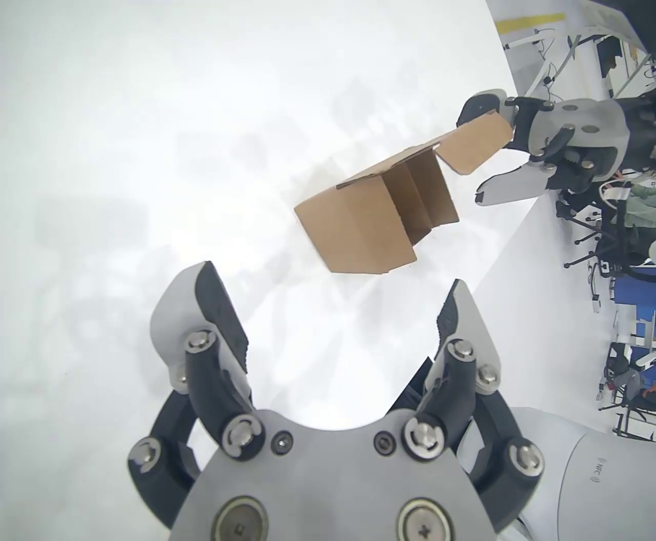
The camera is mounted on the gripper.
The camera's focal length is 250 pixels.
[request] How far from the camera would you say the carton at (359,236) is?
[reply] It's roughly 20.1 centimeters from the lens.
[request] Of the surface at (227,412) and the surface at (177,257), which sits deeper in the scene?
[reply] the surface at (177,257)
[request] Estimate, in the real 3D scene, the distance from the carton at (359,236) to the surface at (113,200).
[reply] About 18.6 centimeters apart.
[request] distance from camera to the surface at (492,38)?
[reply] The surface at (492,38) sits about 45.6 centimeters away.
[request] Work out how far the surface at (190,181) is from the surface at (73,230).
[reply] The distance is about 8.7 centimeters.
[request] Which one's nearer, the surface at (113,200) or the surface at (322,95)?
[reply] It's the surface at (113,200).
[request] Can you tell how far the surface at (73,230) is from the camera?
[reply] 15.9 centimeters from the camera.
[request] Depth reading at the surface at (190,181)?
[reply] About 19.7 centimeters from the camera.
